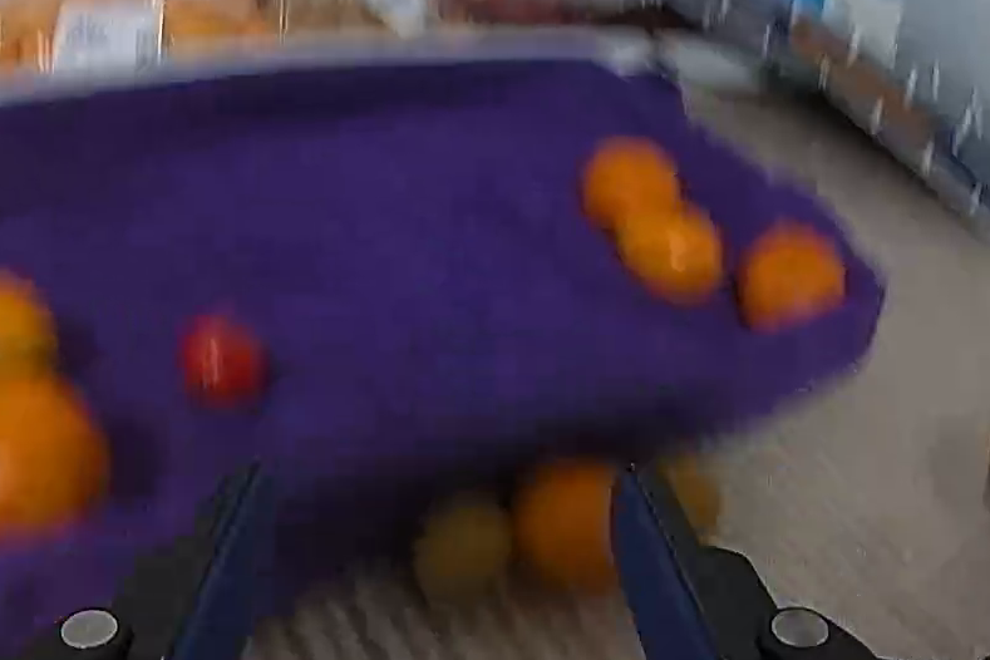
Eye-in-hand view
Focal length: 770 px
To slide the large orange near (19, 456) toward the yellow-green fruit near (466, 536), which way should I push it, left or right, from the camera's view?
right
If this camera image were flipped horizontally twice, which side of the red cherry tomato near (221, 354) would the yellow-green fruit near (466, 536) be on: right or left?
right
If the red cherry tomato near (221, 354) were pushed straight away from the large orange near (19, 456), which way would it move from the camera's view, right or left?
right
